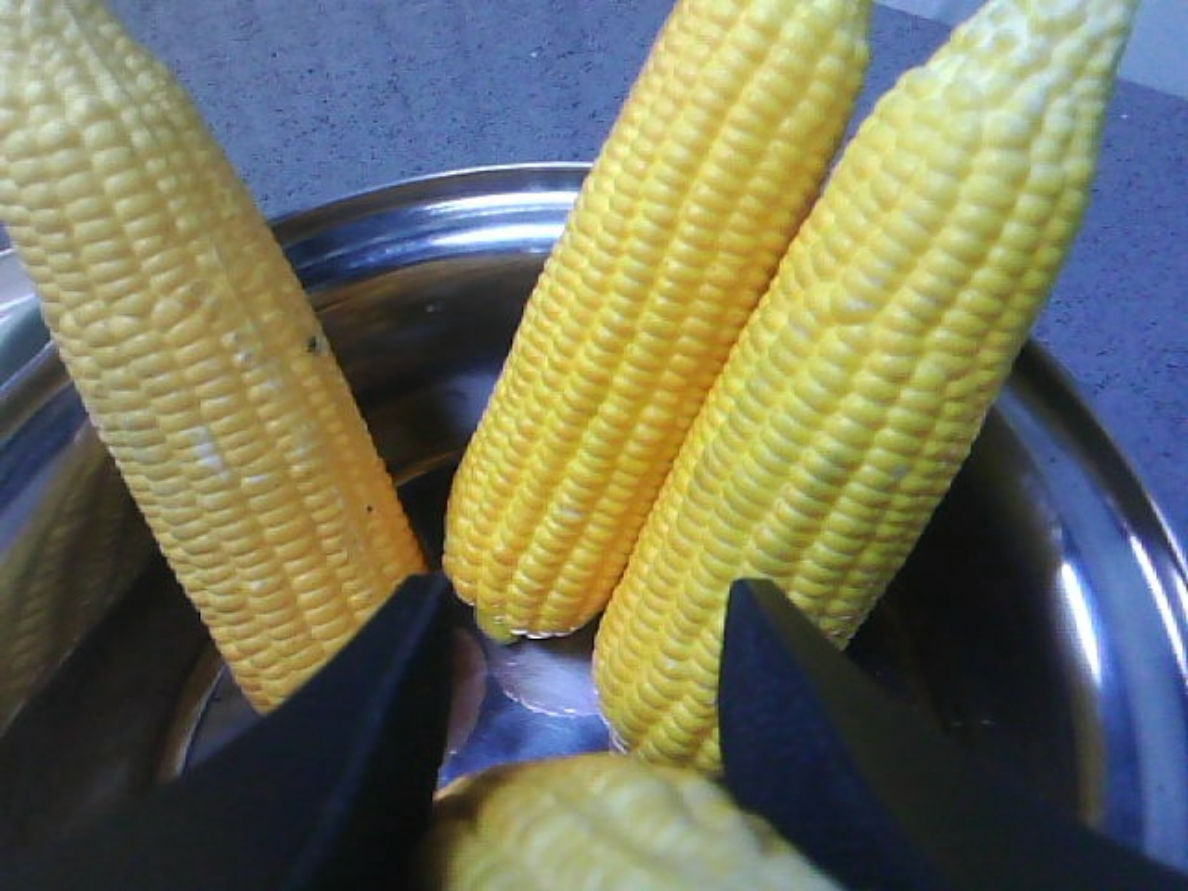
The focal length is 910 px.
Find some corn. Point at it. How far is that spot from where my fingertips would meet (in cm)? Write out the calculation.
Where the fingertips would meet: pixel (596, 643), depth ≈ 12.0 cm
Corn: pixel (867, 366), depth ≈ 15.2 cm
Ahead = object depth - fingertip depth = 15.2 - 12.0 = 3.2 cm
Right of the fingertips ≈ 4.5 cm
Down from the fingertips ≈ -3.8 cm
Straight-line distance = √(ahead² + right² + down²) = √(3.2² + 4.5² + (-3.8)²) = 6.7 cm
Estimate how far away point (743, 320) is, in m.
0.181
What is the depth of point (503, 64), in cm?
51.1
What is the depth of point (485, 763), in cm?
24.3
